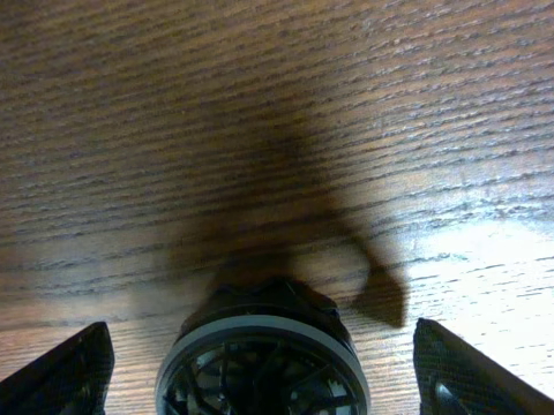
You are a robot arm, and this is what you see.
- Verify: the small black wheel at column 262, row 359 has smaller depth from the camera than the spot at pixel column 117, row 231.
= yes
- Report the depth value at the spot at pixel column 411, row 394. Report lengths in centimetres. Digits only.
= 11.5
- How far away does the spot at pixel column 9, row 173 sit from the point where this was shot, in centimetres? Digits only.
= 9.7
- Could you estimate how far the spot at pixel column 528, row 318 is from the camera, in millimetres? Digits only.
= 106
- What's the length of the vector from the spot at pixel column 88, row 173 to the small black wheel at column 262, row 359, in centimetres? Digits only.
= 6.6
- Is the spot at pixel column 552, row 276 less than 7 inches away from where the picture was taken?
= yes
